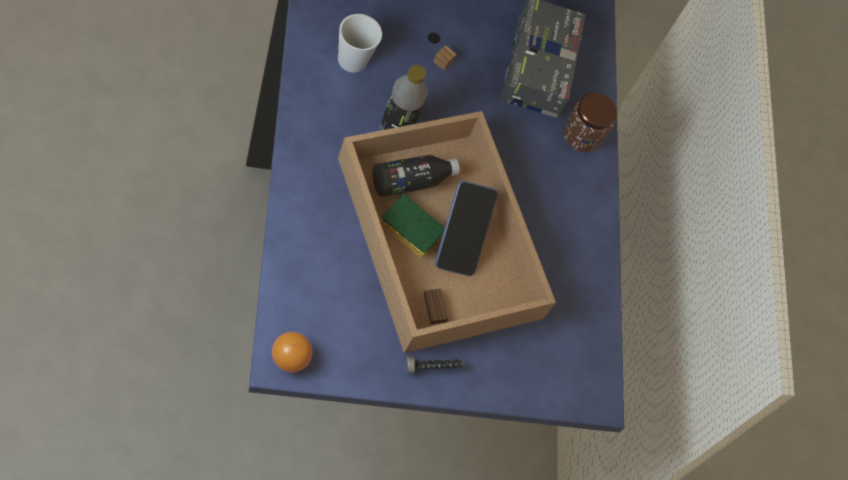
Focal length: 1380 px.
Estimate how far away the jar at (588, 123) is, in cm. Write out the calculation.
Actual size ≈ 11.4 cm
Opposite edges: (573, 147), (607, 96)
Apparent size = √((607 - 573)² + (147 - 96)²) = 61 px
Distance from the camera = focal length × actual size / apparent size = 1380 × 11.4 / 61 = 257.9 cm
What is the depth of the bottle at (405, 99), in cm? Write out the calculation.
Actual size ≈ 5.7 cm
Opposite edges: (391, 94), (422, 105)
Apparent size = √((422 - 391)² + (105 - 94)²) = 33 px
Distance from the camera = focal length × actual size / apparent size = 1380 × 5.7 / 33 = 238.4 cm
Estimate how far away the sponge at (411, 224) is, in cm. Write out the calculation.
Actual size ≈ 9.9 cm
Opposite edges: (390, 207), (434, 243)
Apparent size = √((434 - 390)² + (243 - 207)²) = 57 px
Distance from the camera = focal length × actual size / apparent size = 1380 × 9.9 / 57 = 239.7 cm
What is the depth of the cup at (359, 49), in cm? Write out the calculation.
Actual size ≈ 10.2 cm
Opposite edges: (358, 71), (361, 14)
Apparent size = √((361 - 358)² + (71 - 14)²) = 57 px
Distance from the camera = focal length × actual size / apparent size = 1380 × 10.2 / 57 = 246.9 cm
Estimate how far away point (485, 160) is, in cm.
247.8
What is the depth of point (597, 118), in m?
2.489
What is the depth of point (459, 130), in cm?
249.1
